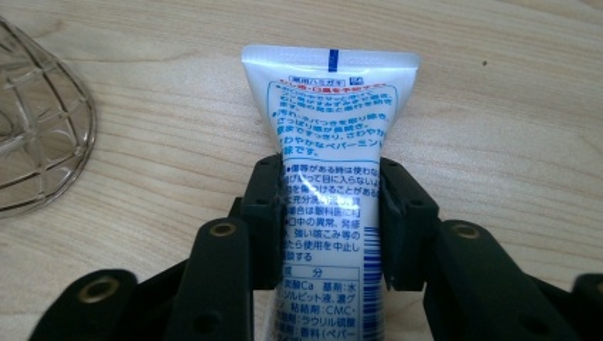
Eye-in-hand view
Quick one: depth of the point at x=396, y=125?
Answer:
122 mm
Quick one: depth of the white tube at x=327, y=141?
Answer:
87 mm
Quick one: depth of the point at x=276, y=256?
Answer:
76 mm
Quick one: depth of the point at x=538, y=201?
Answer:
114 mm
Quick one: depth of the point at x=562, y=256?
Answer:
110 mm
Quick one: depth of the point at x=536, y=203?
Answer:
114 mm
